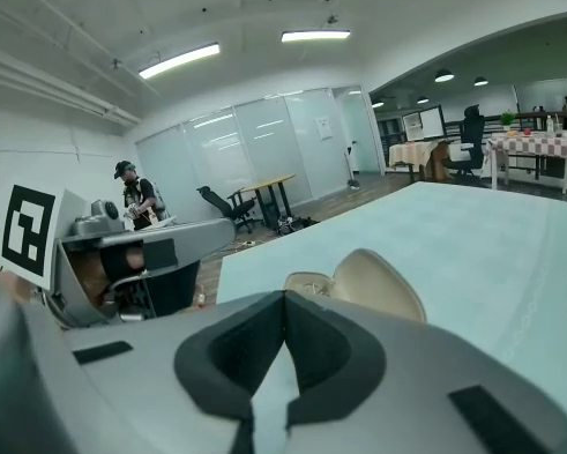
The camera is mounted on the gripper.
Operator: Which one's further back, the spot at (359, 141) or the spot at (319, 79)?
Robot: The spot at (359, 141)
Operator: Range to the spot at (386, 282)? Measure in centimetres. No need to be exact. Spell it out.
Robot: Twenty centimetres
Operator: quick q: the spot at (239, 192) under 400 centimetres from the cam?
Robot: Yep
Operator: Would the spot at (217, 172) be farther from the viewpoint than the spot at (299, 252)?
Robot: Yep
